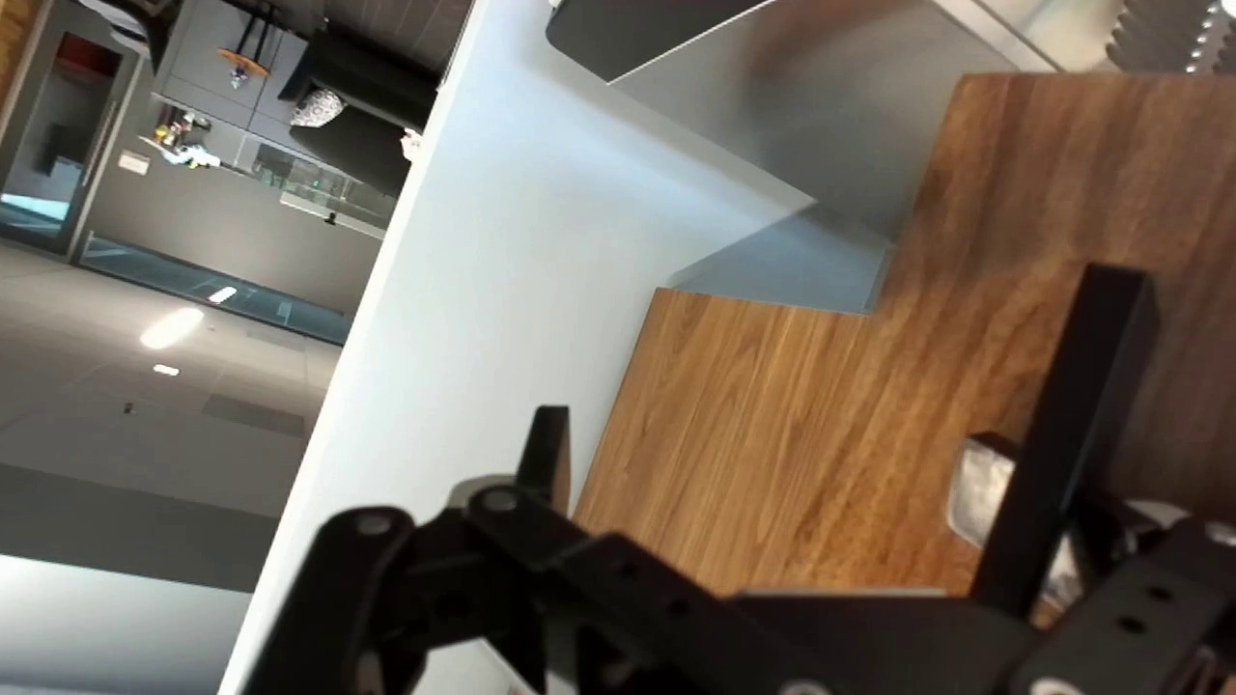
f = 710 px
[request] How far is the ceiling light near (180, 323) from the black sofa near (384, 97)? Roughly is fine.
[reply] 2429 mm
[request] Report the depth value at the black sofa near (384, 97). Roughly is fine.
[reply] 5208 mm
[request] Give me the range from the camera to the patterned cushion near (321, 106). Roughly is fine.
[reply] 5338 mm
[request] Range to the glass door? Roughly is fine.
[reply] 6124 mm
